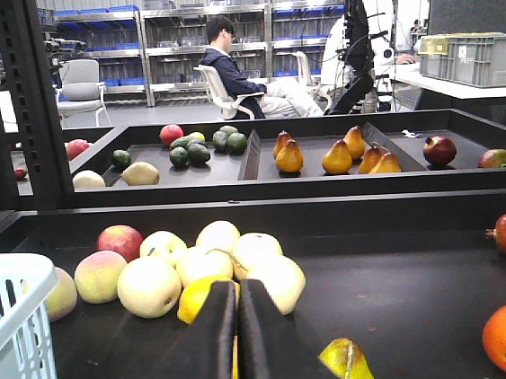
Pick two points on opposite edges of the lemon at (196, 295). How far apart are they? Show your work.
True span ≈ 7.3 cm
Endpoints: (178, 316), (216, 274)
Apparent span = √((216 − 178)² + (316 − 274)²) = 57 px
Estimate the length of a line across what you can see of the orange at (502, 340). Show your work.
True span ≈ 6.5 cm
Endpoints: (502, 306), (502, 369)
Apparent span = 369 − 306 = 63 px
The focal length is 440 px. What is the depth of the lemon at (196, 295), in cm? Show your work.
Depth = focal length × true span ÷ apparent span = 440 × 7.3 ÷ 57 = 56.4 cm
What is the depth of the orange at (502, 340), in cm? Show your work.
Depth = focal length × true span ÷ apparent span = 440 × 6.5 ÷ 63 = 45.4 cm
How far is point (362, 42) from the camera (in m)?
2.275
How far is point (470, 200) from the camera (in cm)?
79.6
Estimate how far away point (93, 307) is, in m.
0.652
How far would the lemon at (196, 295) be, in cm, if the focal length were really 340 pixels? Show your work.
Depth = focal length × true span ÷ apparent span = 340 × 7.3 ÷ 57 = 43.5 cm
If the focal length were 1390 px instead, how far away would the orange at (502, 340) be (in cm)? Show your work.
Depth = focal length × true span ÷ apparent span = 1390 × 6.5 ÷ 63 = 143.4 cm
